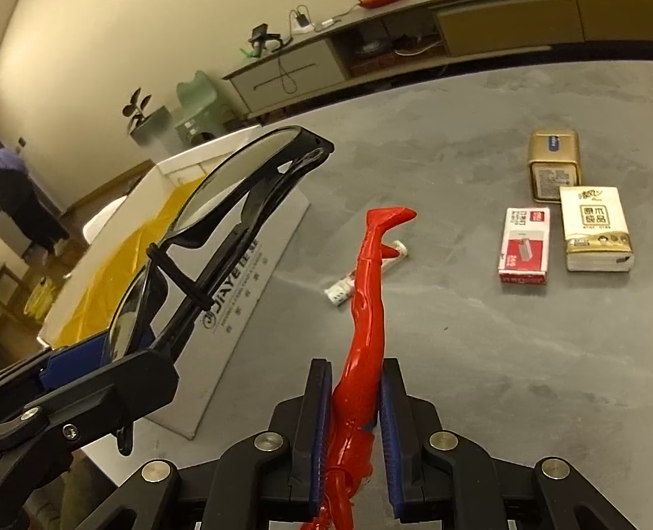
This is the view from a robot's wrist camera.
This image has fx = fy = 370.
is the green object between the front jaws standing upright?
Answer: upright-ish, but it's red, not green
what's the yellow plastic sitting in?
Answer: the open white box
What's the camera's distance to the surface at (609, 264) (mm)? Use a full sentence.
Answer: The camera sees the surface at (609, 264) at a depth of 209 mm.
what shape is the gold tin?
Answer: It's a rectangular block with rounded corners.
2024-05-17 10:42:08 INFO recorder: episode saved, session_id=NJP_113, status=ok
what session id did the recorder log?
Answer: The logged session id is NJP_113.
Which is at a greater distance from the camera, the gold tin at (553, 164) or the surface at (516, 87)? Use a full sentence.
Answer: In terms of distance to the camera, between the gold tin at (553, 164) and the surface at (516, 87) the larger belongs to the surface at (516, 87).
